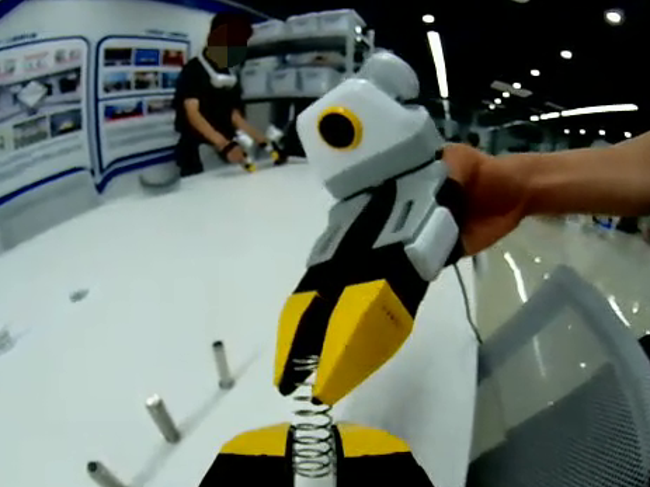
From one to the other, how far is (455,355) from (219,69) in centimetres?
155.2

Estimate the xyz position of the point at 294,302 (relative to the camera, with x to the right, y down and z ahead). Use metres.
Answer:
(-0.015, 0.028, 0.138)

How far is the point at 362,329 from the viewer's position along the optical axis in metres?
0.102

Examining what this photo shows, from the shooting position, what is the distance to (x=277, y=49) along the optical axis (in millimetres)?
2355

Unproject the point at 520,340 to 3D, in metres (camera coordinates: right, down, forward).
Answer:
(0.238, 0.106, 0.290)

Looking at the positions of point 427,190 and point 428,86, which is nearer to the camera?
point 427,190

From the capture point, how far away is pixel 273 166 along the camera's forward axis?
1.505 metres

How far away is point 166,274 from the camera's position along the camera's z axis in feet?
1.496

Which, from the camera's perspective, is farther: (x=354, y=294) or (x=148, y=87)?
(x=148, y=87)

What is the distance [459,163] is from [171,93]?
2.718 m

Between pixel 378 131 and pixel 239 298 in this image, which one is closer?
pixel 378 131

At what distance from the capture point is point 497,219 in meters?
0.189

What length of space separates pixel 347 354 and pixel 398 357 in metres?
0.253

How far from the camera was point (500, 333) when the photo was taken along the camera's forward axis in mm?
320

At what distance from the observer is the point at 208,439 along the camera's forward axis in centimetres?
20.3

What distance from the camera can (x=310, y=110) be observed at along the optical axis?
6.42 inches

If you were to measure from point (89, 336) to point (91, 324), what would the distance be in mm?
25
